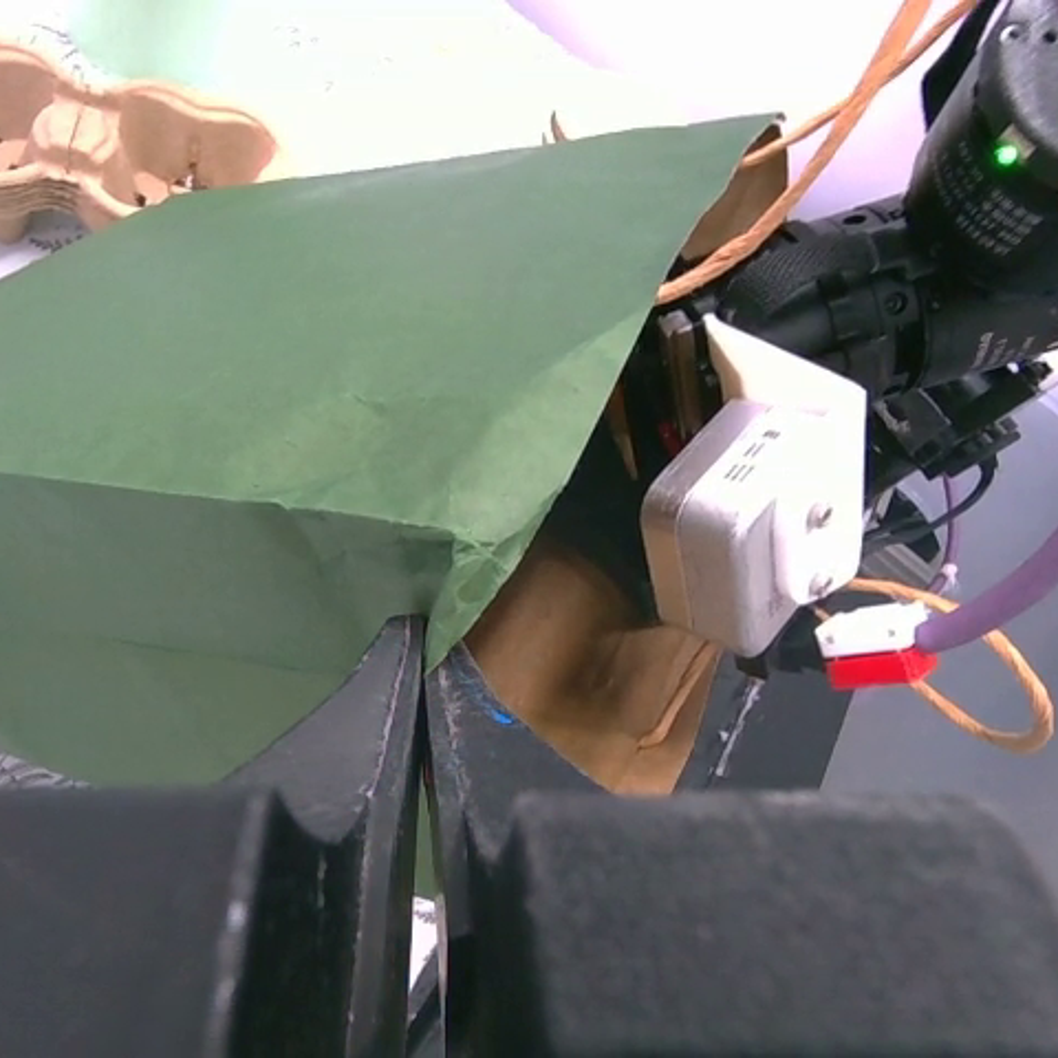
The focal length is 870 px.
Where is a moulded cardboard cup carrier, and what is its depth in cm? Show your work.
Pixel: (29, 133)
Endpoints: (15, 242), (60, 67)
Size in the image = sqrt((60 - 15)^2 + (242 - 67)^2) = 181 px
Physical size: about 9.0 cm
Distance = focal length * physical size / size in the image = 870 * 9.0 / 181 = 43.3 cm
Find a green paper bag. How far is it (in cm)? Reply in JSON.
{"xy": [184, 397], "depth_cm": 17.0}
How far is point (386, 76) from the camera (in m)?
0.612
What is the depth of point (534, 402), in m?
0.140
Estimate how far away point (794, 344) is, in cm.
23.0
